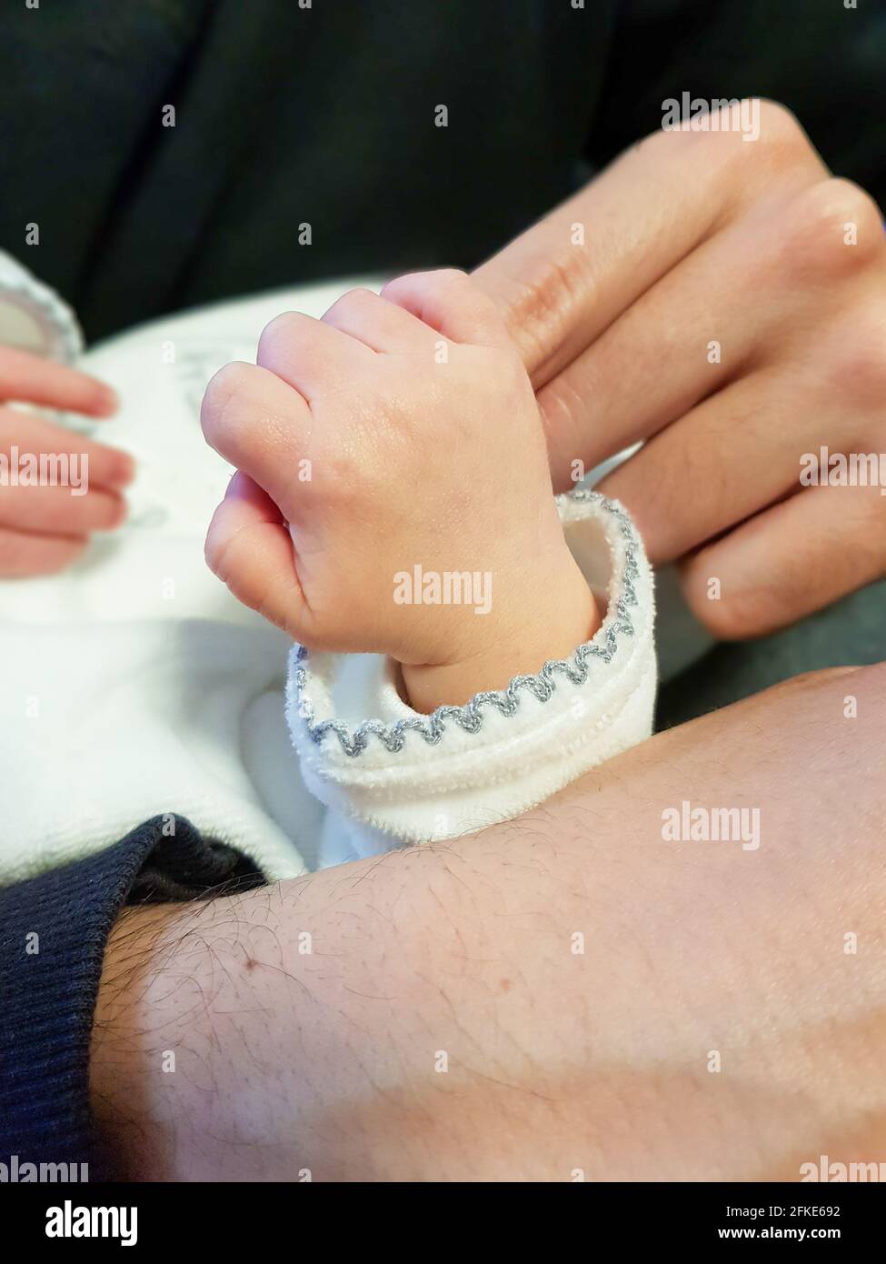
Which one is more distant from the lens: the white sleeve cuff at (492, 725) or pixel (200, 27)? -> pixel (200, 27)
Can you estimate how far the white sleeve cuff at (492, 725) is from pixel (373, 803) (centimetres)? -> about 2.3 cm
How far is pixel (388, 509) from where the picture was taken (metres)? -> about 0.189 m
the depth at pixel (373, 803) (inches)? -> about 8.0 in
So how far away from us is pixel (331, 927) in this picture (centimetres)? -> about 18.5 cm
